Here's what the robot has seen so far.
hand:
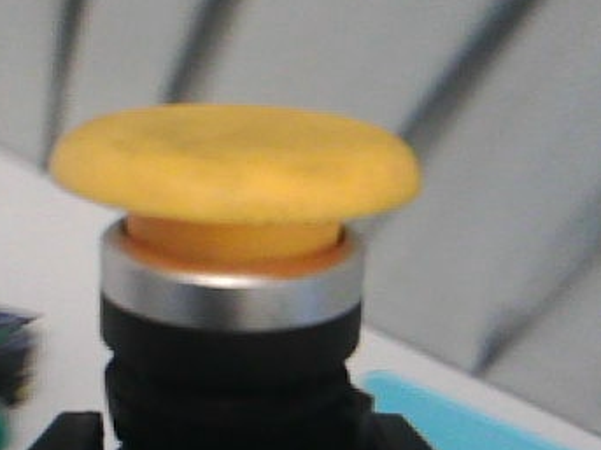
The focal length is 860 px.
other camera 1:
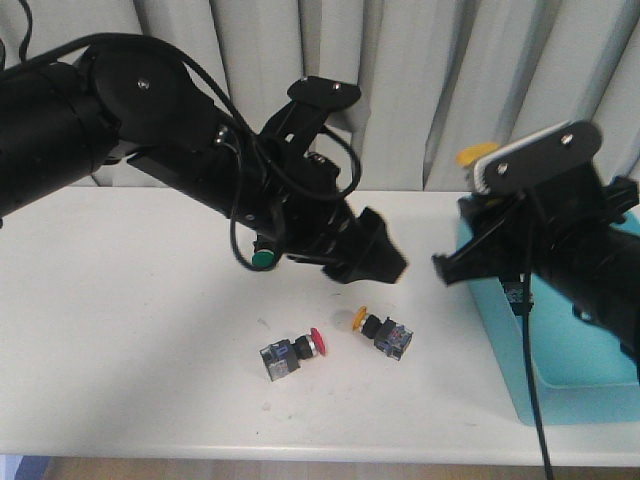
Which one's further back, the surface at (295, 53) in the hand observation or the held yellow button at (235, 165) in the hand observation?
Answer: the surface at (295, 53) in the hand observation
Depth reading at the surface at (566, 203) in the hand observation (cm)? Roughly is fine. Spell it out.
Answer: fifty centimetres
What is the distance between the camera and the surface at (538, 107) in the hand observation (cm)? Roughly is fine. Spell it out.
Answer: forty-five centimetres
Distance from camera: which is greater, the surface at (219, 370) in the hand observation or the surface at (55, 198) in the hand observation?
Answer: the surface at (55, 198) in the hand observation
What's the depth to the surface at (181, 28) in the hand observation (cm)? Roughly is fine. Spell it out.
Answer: forty-seven centimetres
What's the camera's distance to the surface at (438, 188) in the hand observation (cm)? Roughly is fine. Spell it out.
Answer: fifty centimetres
